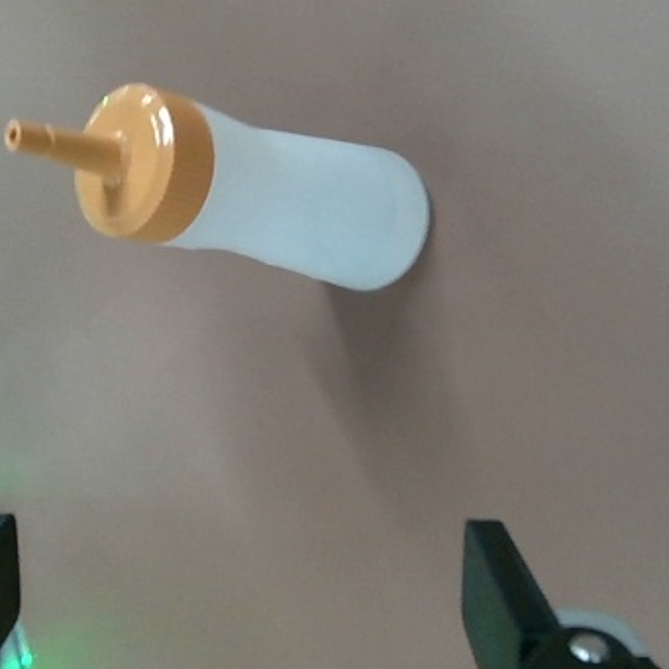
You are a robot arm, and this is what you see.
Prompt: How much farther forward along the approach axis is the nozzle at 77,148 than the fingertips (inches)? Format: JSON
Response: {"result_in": 3.5}

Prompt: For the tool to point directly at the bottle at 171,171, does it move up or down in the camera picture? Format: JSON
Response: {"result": "up"}

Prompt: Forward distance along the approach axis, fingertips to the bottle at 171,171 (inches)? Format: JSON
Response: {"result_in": 3.5}

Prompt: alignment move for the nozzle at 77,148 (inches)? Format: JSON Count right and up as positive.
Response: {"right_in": -2.3, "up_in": 3.4}

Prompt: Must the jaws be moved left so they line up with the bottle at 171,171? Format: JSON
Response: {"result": true}

